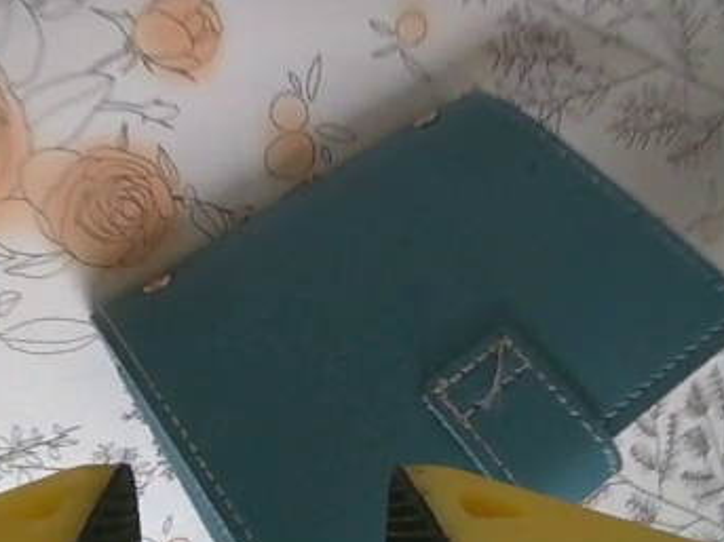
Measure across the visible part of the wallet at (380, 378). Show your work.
Physical size ≈ 10.5 cm
Edge pixels: (193, 501), (642, 208)
Size in pixels = √((642 − 193)² + (501 − 208)²) = 536 px
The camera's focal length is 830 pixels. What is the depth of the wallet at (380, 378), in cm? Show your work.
Depth = focal length × physical size / size in pixels = 830 × 10.5 / 536 = 16.3 cm
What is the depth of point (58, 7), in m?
0.163
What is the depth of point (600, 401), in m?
0.146
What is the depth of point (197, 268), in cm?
17.3
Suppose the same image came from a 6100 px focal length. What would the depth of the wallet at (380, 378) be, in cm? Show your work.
Depth = focal length × physical size / size in pixels = 6100 × 10.5 / 536 = 119.5 cm
